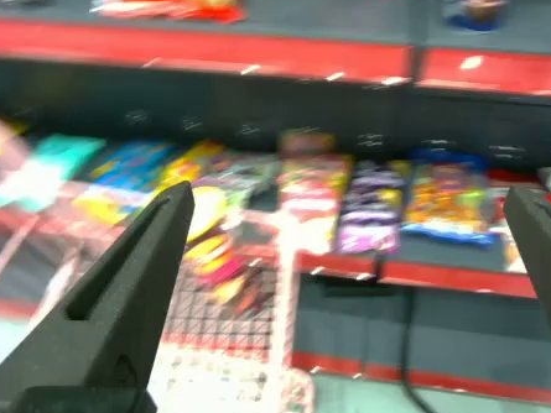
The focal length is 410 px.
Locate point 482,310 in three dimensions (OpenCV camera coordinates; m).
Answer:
(0.569, 0.288, 1.038)

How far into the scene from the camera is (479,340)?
994 mm

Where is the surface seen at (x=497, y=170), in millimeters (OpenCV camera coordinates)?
(499, -82, 854)

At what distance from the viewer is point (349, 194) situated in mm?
832

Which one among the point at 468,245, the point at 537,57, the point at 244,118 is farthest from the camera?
the point at 244,118

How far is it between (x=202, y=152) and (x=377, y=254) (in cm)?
47.2

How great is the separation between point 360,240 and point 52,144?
761 millimetres

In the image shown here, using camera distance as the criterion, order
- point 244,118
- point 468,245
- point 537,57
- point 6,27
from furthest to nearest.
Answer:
point 244,118 → point 468,245 → point 6,27 → point 537,57

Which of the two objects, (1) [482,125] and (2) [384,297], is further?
(2) [384,297]

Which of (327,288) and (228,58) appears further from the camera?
(327,288)

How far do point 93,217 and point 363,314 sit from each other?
2.304 ft

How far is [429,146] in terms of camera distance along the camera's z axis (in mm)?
869

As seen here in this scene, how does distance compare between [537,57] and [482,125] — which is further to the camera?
[482,125]

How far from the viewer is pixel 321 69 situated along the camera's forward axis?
0.475m

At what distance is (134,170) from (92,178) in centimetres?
9.8

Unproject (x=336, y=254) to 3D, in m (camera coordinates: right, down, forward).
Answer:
(0.116, 0.091, 0.746)

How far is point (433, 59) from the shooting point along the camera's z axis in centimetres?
43.7

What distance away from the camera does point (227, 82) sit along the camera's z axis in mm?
871

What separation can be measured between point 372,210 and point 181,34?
472 millimetres

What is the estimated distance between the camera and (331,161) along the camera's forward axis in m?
0.895

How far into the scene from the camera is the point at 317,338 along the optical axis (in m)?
1.031

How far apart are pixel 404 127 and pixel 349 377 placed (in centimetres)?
68.0

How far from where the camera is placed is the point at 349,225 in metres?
0.770
